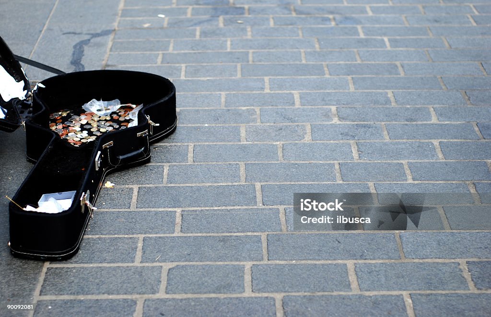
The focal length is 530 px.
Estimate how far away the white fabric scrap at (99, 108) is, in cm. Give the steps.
Opposite edges: (82, 106), (120, 107)
Physical size ≈ 24.1 cm
Apparent size = √((120 − 82)² + (107 − 106)²) = 38 px
Distance = focal length × physical size / apparent size = 530 × 24.1 / 38 = 336.1 cm
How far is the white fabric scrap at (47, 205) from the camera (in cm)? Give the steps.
Opposite edges: (23, 209), (65, 209)
Physical size ≈ 19.6 cm
Apparent size = 65 − 23 = 42 px
Distance = focal length × physical size / apparent size = 530 × 19.6 / 42 = 247.3 cm
